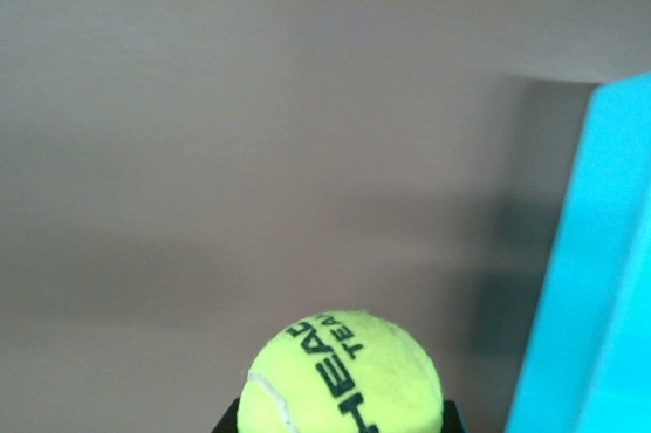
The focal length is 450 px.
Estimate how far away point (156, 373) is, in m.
0.34
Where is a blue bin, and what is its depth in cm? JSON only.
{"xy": [634, 389], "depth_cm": 39.8}
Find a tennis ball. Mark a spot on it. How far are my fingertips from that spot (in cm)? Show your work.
Where the fingertips would meet: pixel (347, 422), depth ≈ 16.4 cm
Tennis ball: pixel (340, 413), depth ≈ 12.2 cm
Ahead = object depth - fingertip depth = 12.2 - 16.4 = -4.2 cm
Right of the fingertips ≈ 0.1 cm
Down from the fingertips ≈ -1.7 cm
Distance = √(ahead² + right² + down²) = √((-4.2)² + 0.1² + (-1.7)²) = 4.5 cm
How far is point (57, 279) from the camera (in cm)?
31.4
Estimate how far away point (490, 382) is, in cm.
37.7
